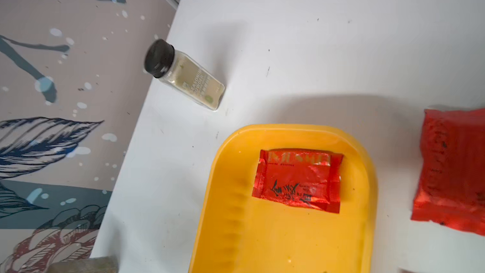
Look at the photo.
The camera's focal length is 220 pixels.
Input: From what you can see on screen, is the shallow yellow-orange plastic storage box at x=265, y=244 up or down from the spice jar at x=169, y=63? Return JSON.
Output: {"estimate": "down"}
Input: The shallow yellow-orange plastic storage box at x=265, y=244 stays where it is. Does the spice jar at x=169, y=63 need to be moved left or right to reach it? Return JSON.
Output: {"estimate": "right"}
Input: Would you say the spice jar at x=169, y=63 is wider than 10 cm? Return JSON.
Output: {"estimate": false}
